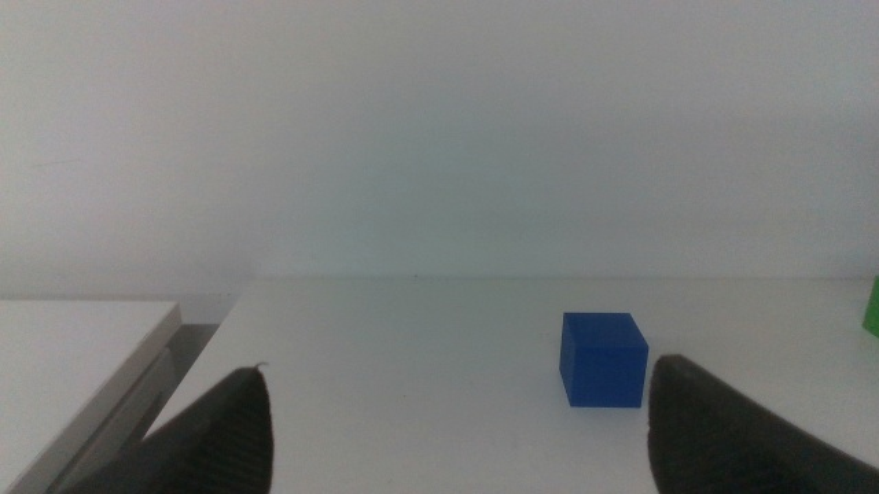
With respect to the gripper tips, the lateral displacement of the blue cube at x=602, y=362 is 11 centimetres to the right.
